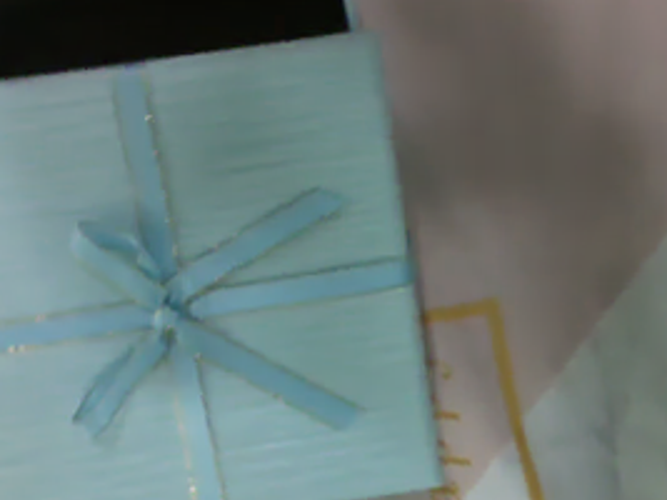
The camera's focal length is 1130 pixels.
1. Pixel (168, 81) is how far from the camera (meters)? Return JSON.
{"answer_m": 0.344}
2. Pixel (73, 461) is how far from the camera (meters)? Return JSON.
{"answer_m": 0.365}
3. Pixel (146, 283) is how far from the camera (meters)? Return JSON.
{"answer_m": 0.353}
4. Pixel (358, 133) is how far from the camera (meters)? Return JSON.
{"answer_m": 0.347}
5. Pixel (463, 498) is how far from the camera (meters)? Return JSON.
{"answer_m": 0.424}
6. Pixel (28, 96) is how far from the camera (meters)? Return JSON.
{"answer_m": 0.344}
